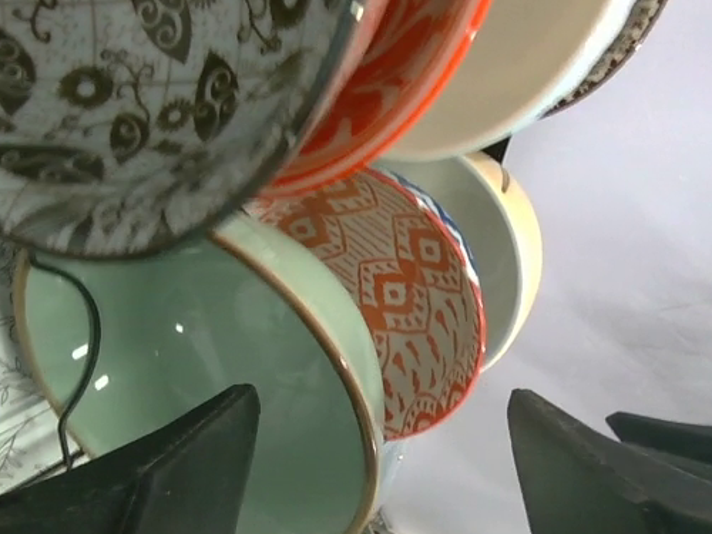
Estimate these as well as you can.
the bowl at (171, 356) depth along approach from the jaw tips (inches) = 1.4
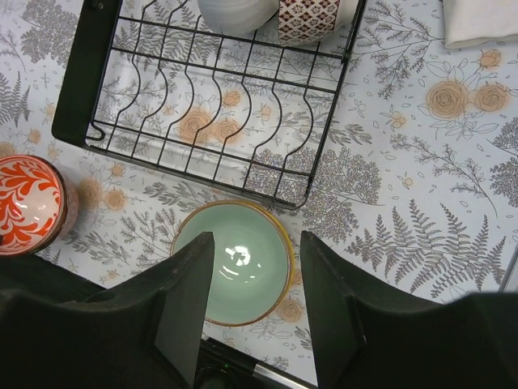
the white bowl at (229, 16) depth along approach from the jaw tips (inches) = 8.9
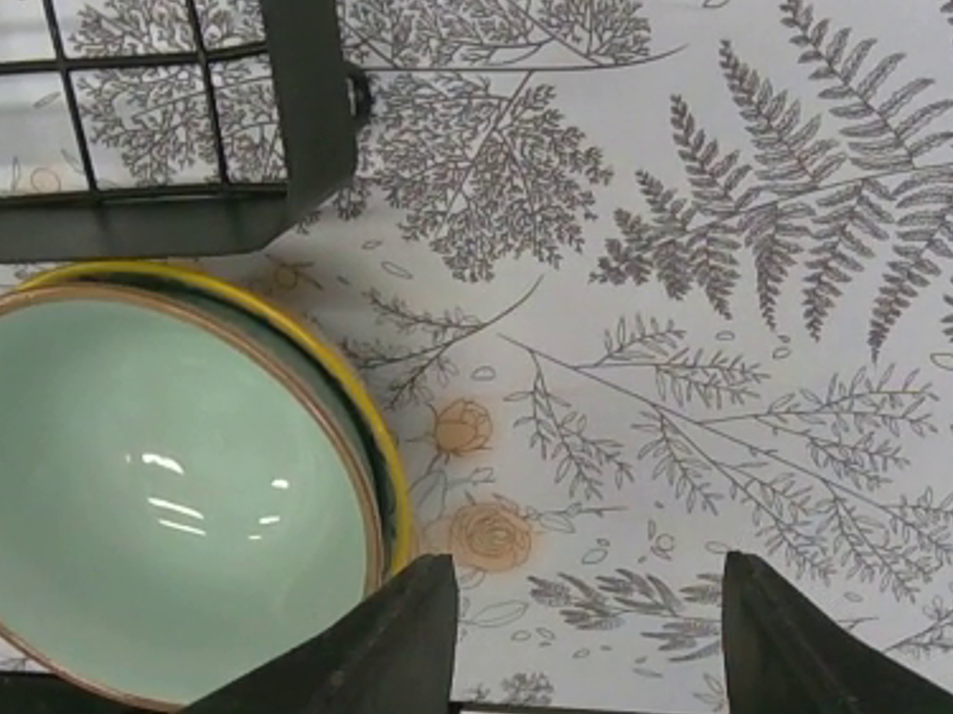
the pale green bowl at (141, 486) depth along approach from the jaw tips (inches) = 3.4
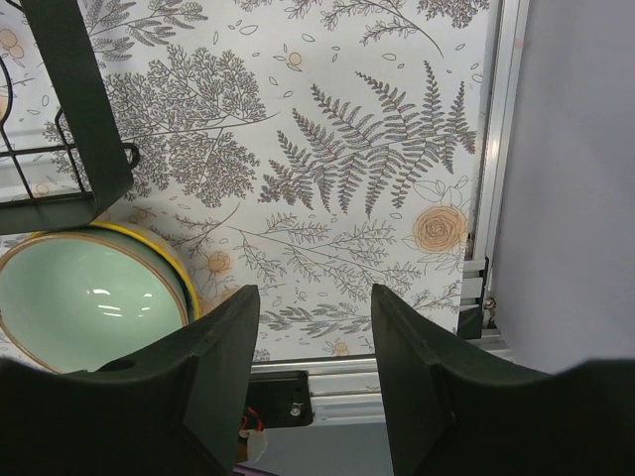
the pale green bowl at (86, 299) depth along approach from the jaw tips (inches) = 2.5
